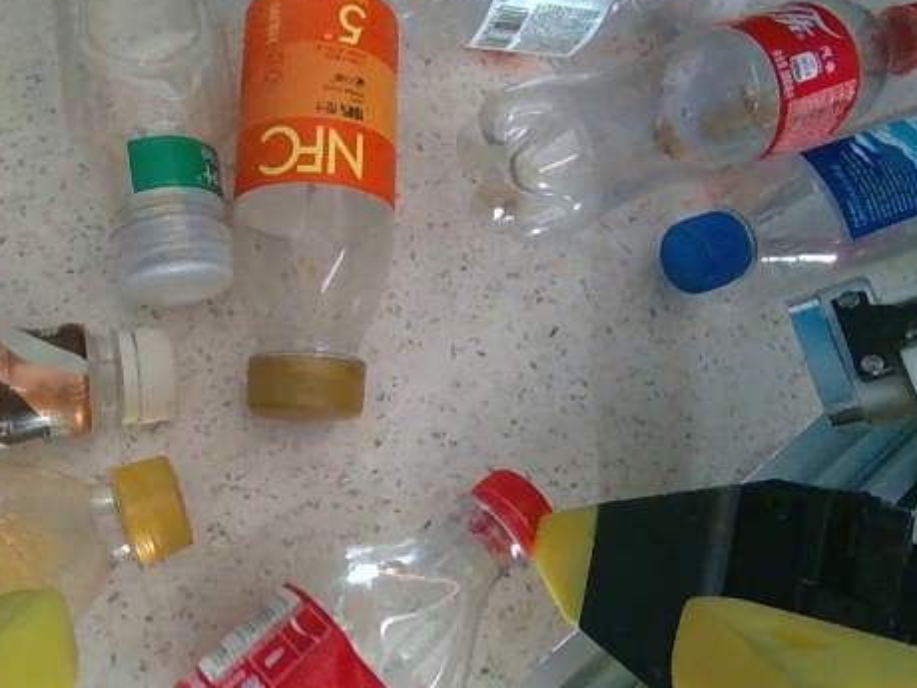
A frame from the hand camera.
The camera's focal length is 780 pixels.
1. What is the forward (approach-axis) distance from the jaw tips to the red label at (x=814, y=54)? (in cm) No need to be exact.
Around 26 centimetres to go.
2. What left/right and up/down correction puts the red label at (x=814, y=54) dead ahead of the jaws? (in cm) No need to be exact.
Correction is 18 centimetres to the right and 4 centimetres up.
